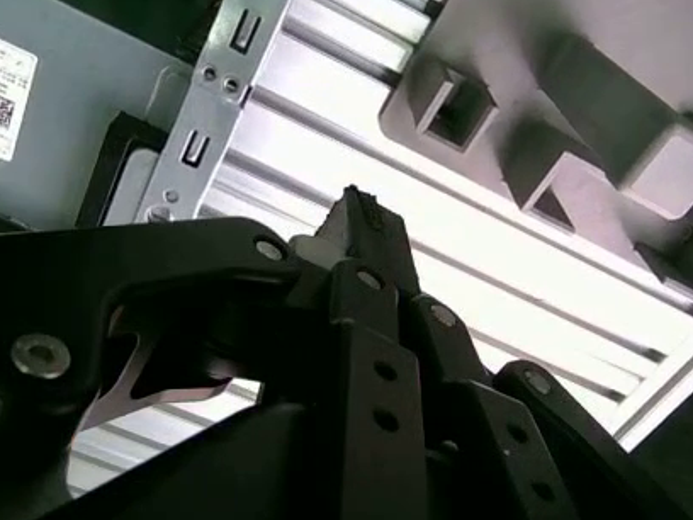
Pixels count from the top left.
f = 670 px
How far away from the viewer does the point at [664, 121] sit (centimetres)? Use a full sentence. In this image, the depth of the point at [664, 121] is roughly 22.6 cm.
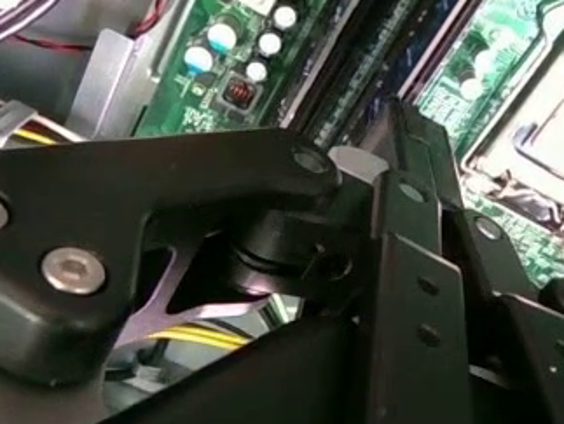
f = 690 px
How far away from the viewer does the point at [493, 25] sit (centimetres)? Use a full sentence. In this image, the depth of the point at [493, 25] is roughly 18.6 cm.
